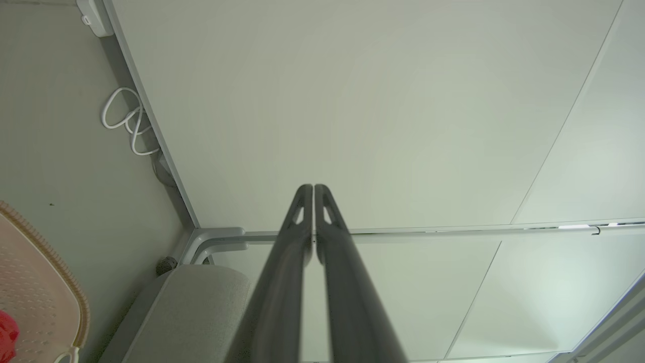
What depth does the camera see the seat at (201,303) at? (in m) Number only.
0.580
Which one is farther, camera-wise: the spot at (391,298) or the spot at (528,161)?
spot at (391,298)
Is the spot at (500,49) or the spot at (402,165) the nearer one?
spot at (500,49)
